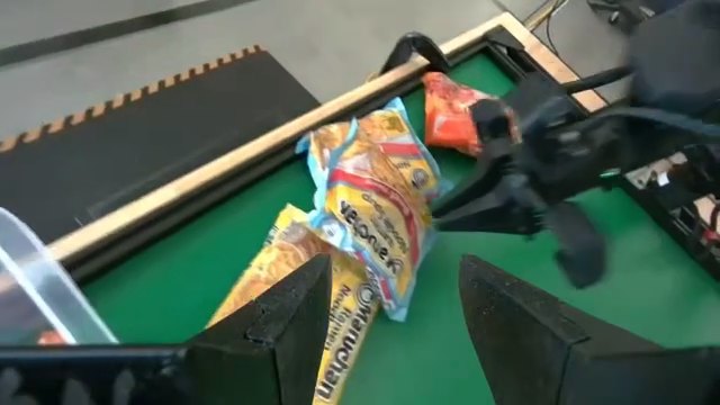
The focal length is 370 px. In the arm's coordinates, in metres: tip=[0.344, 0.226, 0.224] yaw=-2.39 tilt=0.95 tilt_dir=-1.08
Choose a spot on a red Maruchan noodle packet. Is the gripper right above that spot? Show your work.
Red Maruchan noodle packet: at (451, 133)
Where the gripper would land: (281, 370)
Gap right in the image ≈ 0.162 m
Gap up in the image ≈ 0.262 m
Image right, in the arm's axes = (cos(yaw), sin(yaw)) = (cos(-2.39), sin(-2.39)) = (-0.731, -0.683)
Image up, in the arm's axes = (-sin(yaw), cos(yaw)) = (0.683, -0.731)
Move = gap right × image right + gap up × image up = 0.162 × (-0.731, -0.683) + 0.262 × (0.683, -0.731) = (0.061, -0.302) m
New position = tip + move = (0.344, 0.226) + (0.061, -0.302) = (0.405, -0.076) m
Distance to move = √(0.061² + (-0.302)²) = 0.308 m
Lined up (within 0.02 m)? 0.308 ≥ 0.02, so no
